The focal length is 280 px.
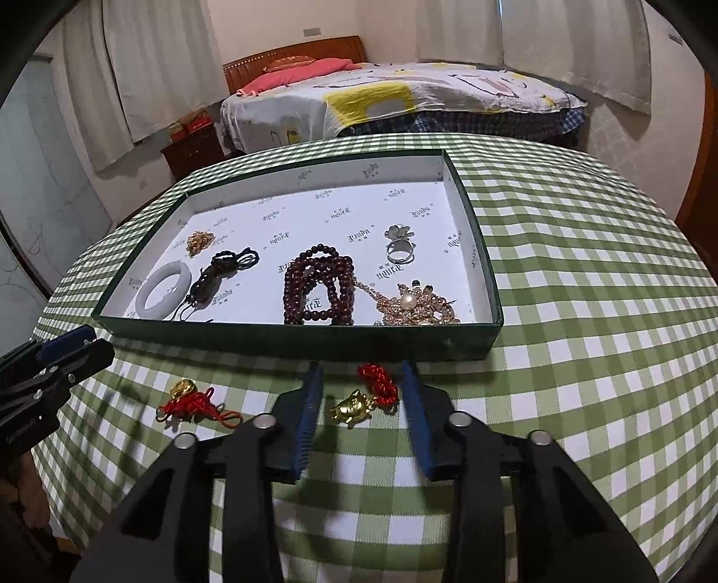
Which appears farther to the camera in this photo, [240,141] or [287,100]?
[240,141]

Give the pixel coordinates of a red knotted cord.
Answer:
(383, 387)

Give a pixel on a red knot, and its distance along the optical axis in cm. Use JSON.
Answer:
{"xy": [193, 402], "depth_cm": 12.9}

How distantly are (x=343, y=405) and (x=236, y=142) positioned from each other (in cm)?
199.4

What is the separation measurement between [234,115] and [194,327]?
1.784 metres

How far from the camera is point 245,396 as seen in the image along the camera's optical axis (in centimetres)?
14.0

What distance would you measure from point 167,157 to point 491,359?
2324 millimetres

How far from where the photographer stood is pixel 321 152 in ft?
1.390

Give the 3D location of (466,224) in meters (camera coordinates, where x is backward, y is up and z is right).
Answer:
(-0.172, 0.051, 0.070)

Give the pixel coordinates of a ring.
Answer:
(397,247)

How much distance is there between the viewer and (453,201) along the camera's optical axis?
0.208 meters

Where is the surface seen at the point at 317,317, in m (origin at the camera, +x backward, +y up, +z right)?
(-0.149, -0.009, -0.024)

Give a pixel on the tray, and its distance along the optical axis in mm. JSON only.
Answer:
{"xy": [296, 337], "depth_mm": 129}

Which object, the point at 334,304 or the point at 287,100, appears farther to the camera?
the point at 287,100

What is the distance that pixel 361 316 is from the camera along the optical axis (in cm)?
16.2

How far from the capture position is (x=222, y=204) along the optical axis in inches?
11.96

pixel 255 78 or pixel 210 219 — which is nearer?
pixel 210 219

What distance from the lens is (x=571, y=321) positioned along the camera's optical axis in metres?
0.136

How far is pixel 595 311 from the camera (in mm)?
136

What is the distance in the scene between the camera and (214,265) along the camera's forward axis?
0.659ft

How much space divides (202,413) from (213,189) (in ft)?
0.903
